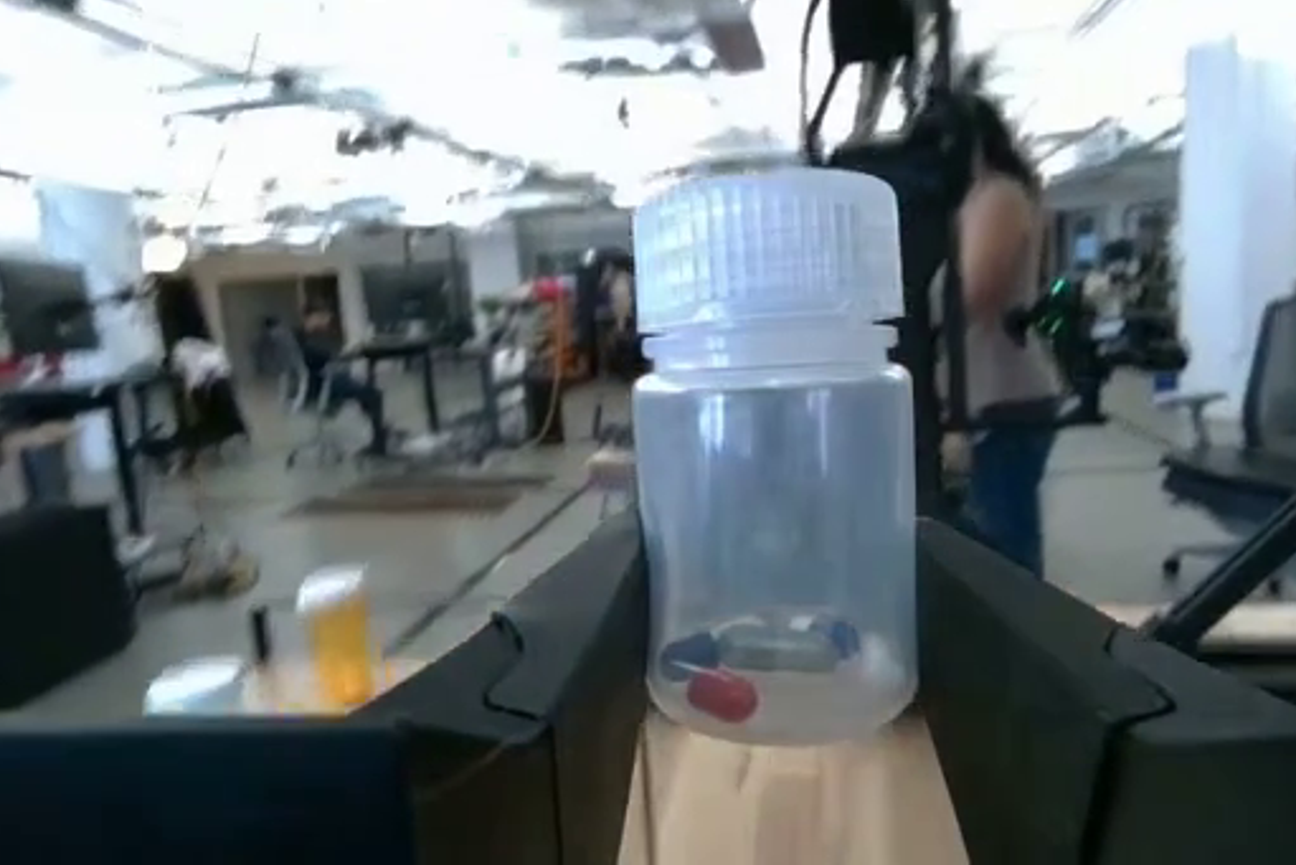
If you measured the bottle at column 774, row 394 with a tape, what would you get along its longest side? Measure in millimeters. 65 mm.
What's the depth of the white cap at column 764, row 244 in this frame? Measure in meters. 0.094 m.
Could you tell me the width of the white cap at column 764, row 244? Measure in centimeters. 1.7 cm.
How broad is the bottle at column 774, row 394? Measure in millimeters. 33 mm.
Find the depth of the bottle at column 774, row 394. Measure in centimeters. 9.3 cm.
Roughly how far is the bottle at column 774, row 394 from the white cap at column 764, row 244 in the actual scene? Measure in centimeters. 1.7 cm.
